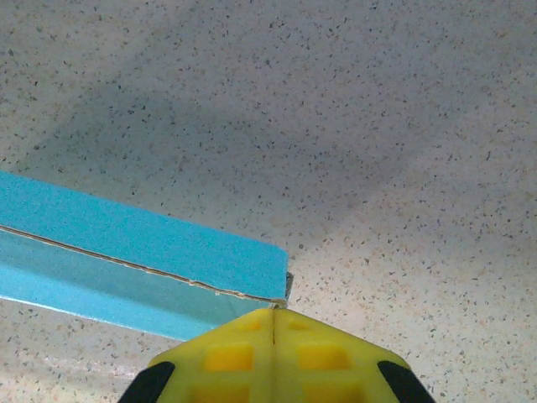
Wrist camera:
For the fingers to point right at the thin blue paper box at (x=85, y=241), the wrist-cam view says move up.
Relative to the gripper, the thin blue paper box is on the left.
